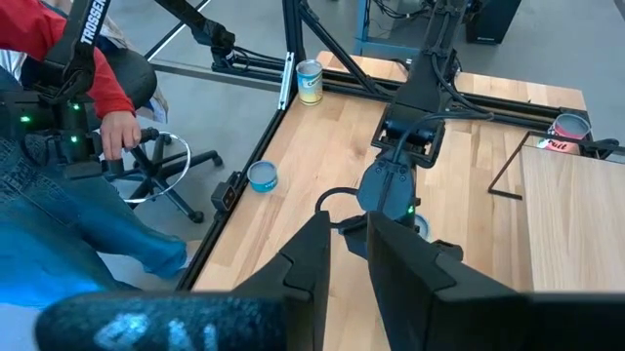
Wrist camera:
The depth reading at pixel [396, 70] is 0.94 m.
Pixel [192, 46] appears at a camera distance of 2.63 m.
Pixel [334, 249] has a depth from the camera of 0.62 m.
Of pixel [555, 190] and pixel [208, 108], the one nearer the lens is pixel [555, 190].
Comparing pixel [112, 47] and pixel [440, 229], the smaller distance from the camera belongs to pixel [440, 229].
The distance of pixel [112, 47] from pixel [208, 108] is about 0.82 m.
